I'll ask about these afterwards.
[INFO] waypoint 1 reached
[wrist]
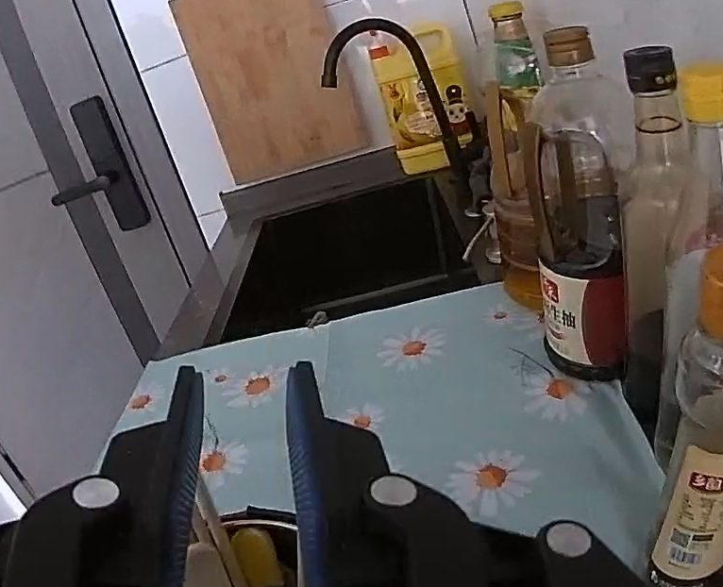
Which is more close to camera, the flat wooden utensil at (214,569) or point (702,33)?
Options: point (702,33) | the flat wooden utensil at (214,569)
the flat wooden utensil at (214,569)
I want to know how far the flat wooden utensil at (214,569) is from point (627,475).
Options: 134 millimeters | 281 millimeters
281 millimeters
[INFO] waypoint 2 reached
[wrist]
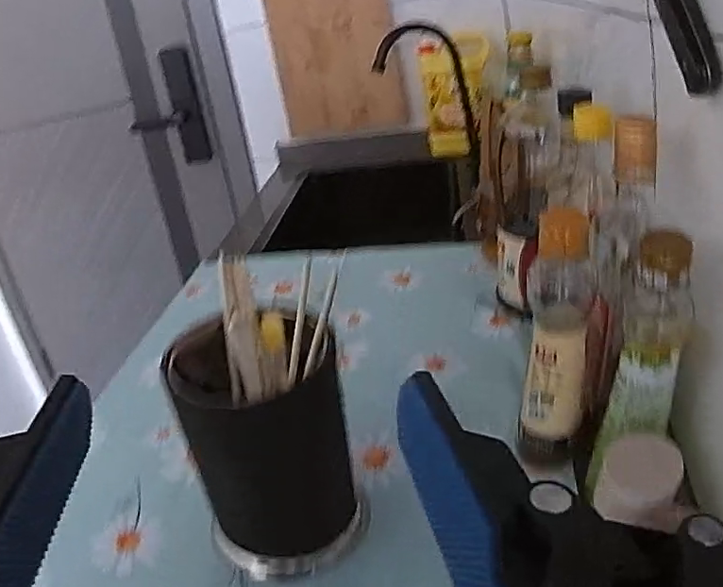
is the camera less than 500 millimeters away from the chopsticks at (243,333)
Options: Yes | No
Yes
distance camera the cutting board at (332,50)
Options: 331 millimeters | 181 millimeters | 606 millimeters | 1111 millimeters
1111 millimeters
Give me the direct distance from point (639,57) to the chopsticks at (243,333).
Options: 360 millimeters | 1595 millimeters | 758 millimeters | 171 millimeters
360 millimeters
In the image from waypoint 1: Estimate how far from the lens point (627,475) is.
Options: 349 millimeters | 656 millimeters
349 millimeters
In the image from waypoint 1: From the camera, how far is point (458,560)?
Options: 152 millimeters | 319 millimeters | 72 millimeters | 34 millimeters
72 millimeters
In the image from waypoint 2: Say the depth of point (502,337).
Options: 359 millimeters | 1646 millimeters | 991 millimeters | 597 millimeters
597 millimeters
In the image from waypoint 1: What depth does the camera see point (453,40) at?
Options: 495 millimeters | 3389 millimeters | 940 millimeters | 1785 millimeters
940 millimeters
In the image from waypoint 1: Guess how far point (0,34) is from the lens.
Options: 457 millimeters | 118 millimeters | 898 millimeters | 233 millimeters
898 millimeters
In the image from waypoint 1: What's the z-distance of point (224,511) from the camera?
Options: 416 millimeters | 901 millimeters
416 millimeters
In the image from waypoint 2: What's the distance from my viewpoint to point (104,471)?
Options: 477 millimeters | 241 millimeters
477 millimeters
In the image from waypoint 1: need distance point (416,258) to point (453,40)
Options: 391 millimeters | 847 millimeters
391 millimeters
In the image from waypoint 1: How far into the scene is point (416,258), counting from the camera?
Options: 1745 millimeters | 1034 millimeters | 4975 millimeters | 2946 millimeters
1034 millimeters
